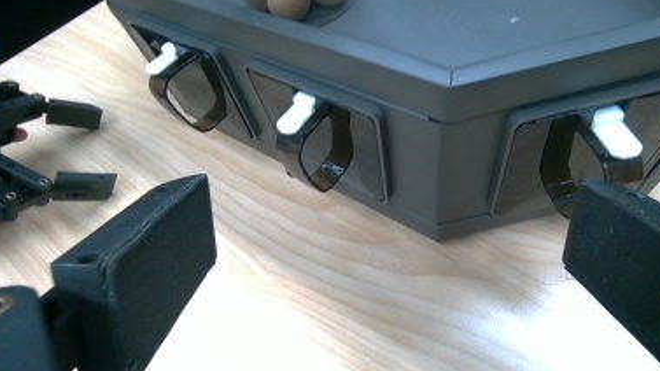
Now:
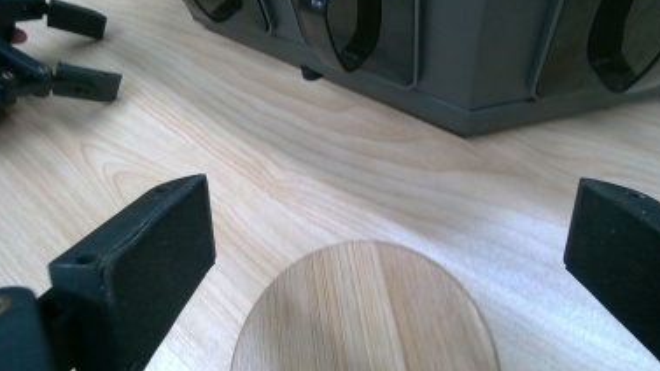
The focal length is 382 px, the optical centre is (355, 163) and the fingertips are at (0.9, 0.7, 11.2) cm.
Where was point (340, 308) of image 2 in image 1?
out of view
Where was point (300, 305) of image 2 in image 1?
out of view
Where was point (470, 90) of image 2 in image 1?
[435, 210]
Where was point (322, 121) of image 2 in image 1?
[305, 221]
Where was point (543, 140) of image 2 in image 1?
[508, 242]
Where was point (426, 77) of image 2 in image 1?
[396, 197]
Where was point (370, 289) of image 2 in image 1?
out of view
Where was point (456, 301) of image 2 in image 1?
out of view
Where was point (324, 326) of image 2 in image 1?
out of view
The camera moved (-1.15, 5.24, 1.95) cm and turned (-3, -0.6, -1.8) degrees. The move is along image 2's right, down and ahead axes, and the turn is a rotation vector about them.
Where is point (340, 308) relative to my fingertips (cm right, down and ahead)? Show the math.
Match in image 1: out of view, so can't triangulate
Depth by eye ≈ 9.9 cm
Right of the camera = (x - centre x) · depth / focal length = (340 - 355) · 9.9 / 382 = -0.4 cm
Down from the camera = (y - centre y) · depth / focal length = (308 - 163) · 9.9 / 382 = 3.8 cm
Offset = (right, down, depth) - fingertips = (-0.4, 3.8, 9.9) - (0.9, 0.7, 11.2) = (-1.3, 3.1, -1.3) cm
Between the fingers? no
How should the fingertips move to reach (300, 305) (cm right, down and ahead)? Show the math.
Match in image 1: out of view, so can't triangulate
Depth by eye ≈ 10.1 cm
Right of the camera = (x - centre x) · depth / focal length = (300 - 355) · 10.1 / 382 = -1.5 cm
Down from the camera = (y - centre y) · depth / focal length = (305 - 163) · 10.1 / 382 = 3.8 cm
Offset = (right, down, depth) - fingertips = (-1.5, 3.8, 10.1) - (0.9, 0.7, 11.2) = (-2.4, 3.1, -1.1) cm
Between the fingers? no
